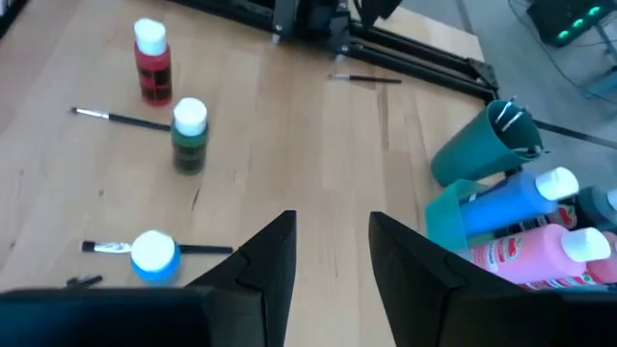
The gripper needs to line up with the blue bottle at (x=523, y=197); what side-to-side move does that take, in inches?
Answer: 8.2 to the right
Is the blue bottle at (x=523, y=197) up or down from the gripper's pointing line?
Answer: down
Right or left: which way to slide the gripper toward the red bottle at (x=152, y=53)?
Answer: left
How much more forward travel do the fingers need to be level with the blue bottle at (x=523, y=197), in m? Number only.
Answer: 0.189
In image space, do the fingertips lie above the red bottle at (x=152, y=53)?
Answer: no
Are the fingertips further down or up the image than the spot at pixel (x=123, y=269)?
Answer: up
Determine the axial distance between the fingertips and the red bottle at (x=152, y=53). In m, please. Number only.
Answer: 0.225
